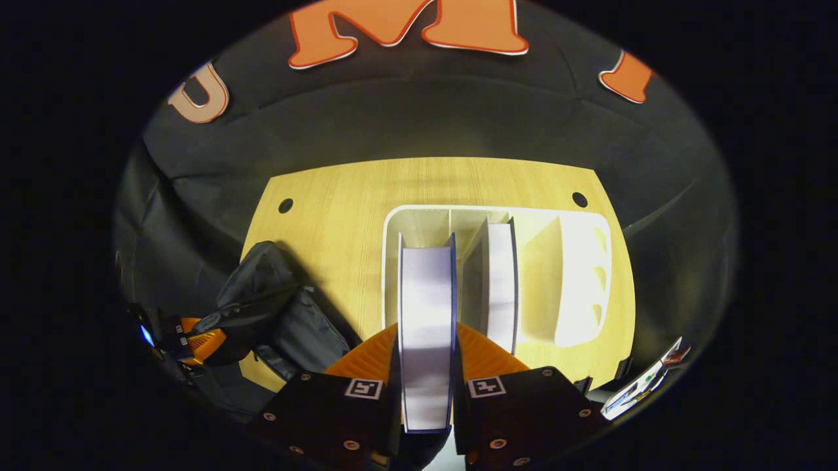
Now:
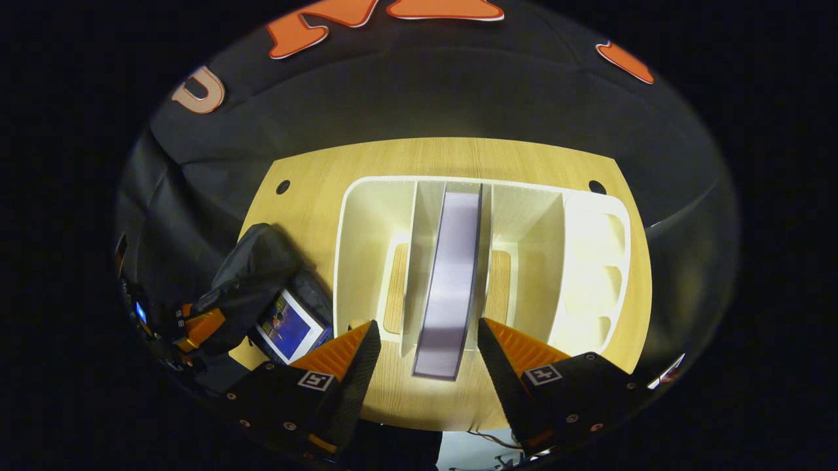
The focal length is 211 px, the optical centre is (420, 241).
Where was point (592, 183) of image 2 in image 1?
[575, 195]
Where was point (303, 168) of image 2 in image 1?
[305, 186]
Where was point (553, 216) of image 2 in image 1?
[551, 233]
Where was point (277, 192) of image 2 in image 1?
[280, 211]
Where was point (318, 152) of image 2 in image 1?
[319, 169]
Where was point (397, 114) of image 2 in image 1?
[404, 136]
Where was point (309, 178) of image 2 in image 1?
[313, 196]
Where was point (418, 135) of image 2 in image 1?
[420, 155]
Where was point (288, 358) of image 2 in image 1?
hidden
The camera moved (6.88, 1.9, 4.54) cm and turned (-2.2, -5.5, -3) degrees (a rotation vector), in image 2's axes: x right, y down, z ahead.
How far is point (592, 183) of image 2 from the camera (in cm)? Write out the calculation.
Same point in image 1: (575, 195)
Lens distortion: too large to triangulate
Estimated depth: about 35.9 cm
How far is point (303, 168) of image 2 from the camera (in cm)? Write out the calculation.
Same point in image 1: (305, 186)
Lens distortion: too large to triangulate
Estimated depth: about 53.3 cm
